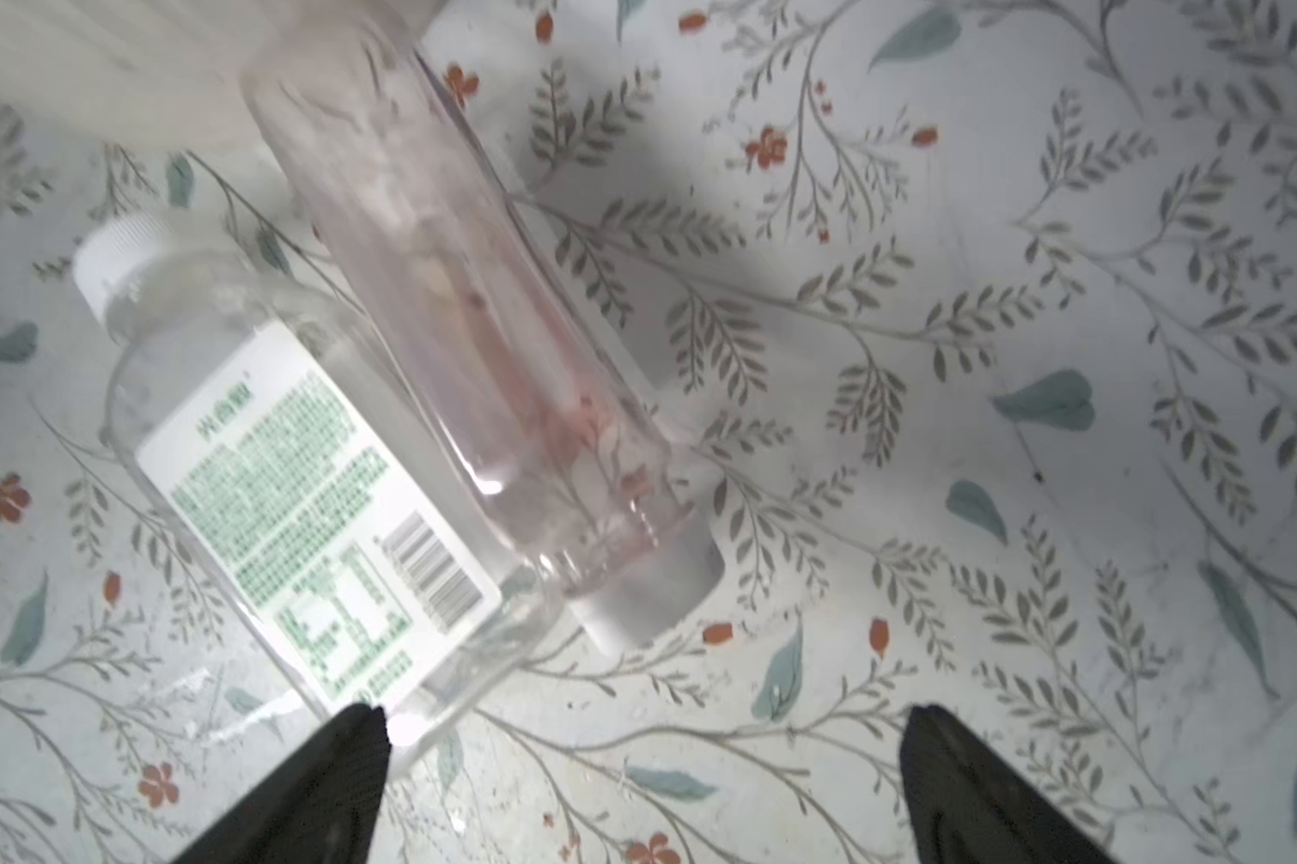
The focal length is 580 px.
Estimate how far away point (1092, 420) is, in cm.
18.1
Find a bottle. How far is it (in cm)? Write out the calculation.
Pixel: (266, 431)
Opposite edges: (111, 222), (473, 700)
Size in pixels = √((473 − 111)² + (700 − 222)²) = 600 px
Physical size ≈ 15.4 cm
Distance from the camera = focal length × physical size ÷ size in pixels = 580 × 15.4 ÷ 600 = 14.9 cm
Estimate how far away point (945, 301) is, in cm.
18.5
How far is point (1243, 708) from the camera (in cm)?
17.4
